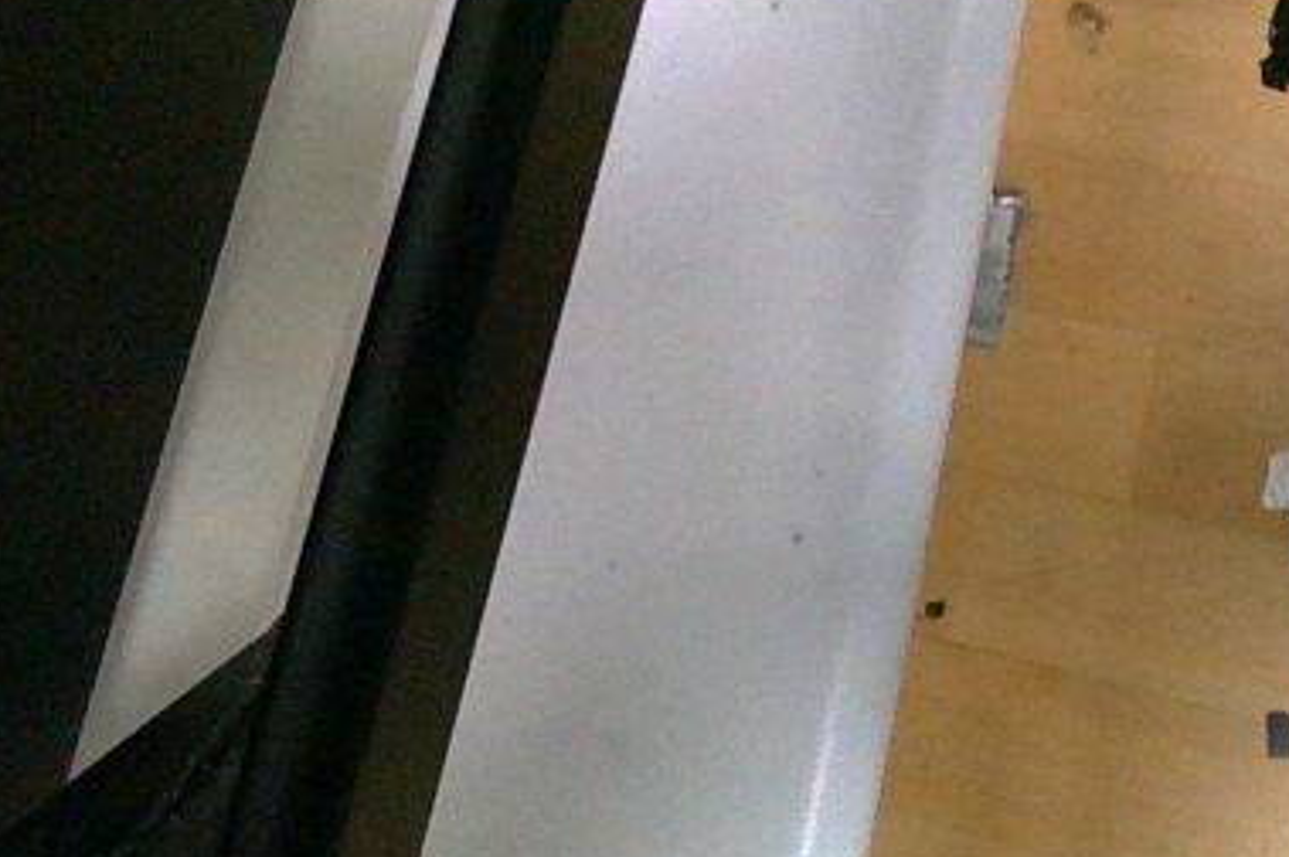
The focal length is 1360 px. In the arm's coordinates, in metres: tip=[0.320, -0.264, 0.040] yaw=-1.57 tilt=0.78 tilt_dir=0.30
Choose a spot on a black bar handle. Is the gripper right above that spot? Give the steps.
Black bar handle: pixel (403, 471)
Spot straight below the gripper: (1073, 645)
Error right in the picture ≈ -0.020 m
Error up in the picture ≈ 0.008 m
Picture right, in the arm's axes = (cos(yaw), sin(yaw)) = (cos(-1.57), sin(-1.57)) = (0.001, -1.000)
Picture up, in the arm's axes = (-sin(yaw), cos(yaw)) = (1.000, 0.001)
Move = error right · picture right + error up · picture up = -0.020 · (0.001, -1.000) + 0.008 · (1.000, 0.001) = (0.008, 0.020) m
Target = tip + move = (0.320, -0.264) + (0.008, 0.020) = (0.328, -0.244) m
Distance to move = √(0.008² + 0.020²) = 0.022 m
Lined up (within 0.02 m)? 0.022 ≥ 0.02, so no
